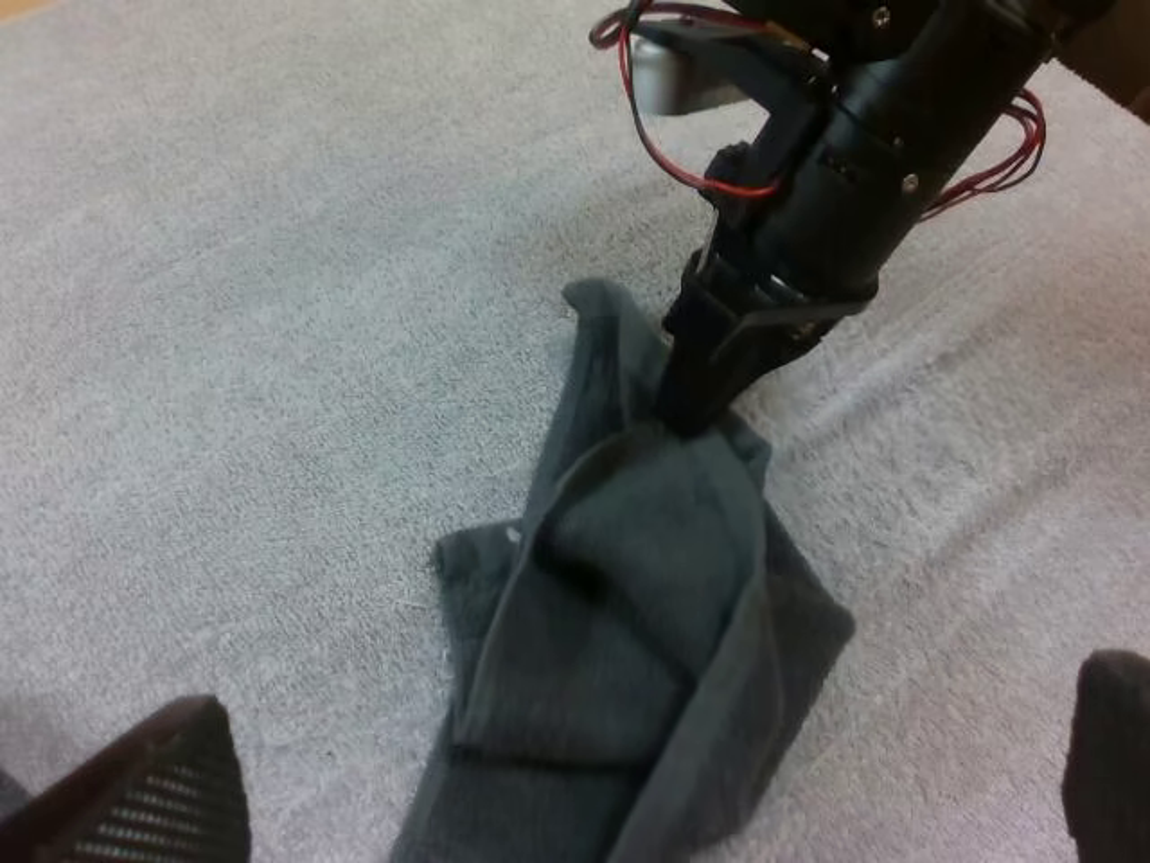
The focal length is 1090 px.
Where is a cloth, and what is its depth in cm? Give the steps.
Pixel: (649, 639)
Edges: (442, 541), (803, 719)
Apparent span = sqrt((803 - 442)^2 + (719 - 541)^2) = 402 px
Actual span ≈ 15.2 cm
Distance from the camera = focal length * actual span / apparent span = 1090 * 15.2 / 402 = 41.2 cm
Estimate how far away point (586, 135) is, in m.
0.560
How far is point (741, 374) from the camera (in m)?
0.404
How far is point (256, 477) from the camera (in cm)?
43.3
